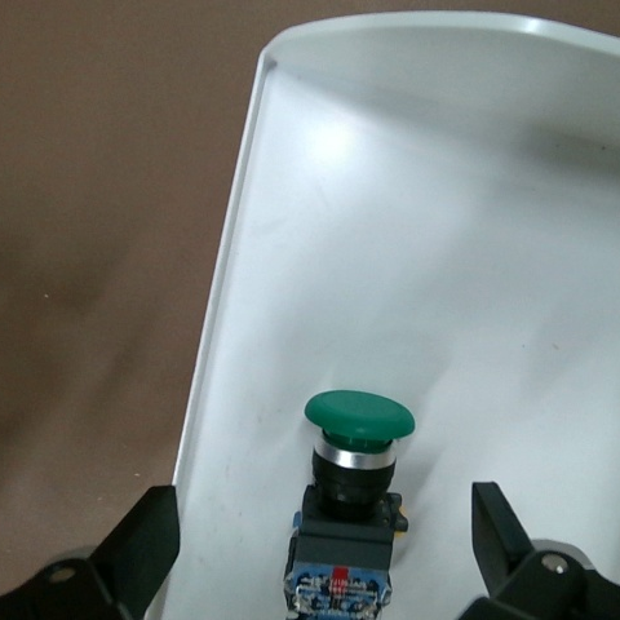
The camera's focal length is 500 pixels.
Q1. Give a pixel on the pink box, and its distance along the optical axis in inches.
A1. Not visible

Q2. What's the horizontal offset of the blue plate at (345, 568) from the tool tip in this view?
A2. Not in the image

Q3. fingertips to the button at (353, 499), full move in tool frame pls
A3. Right by 0.4 inches, then down by 0.0 inches, then back by 0.1 inches

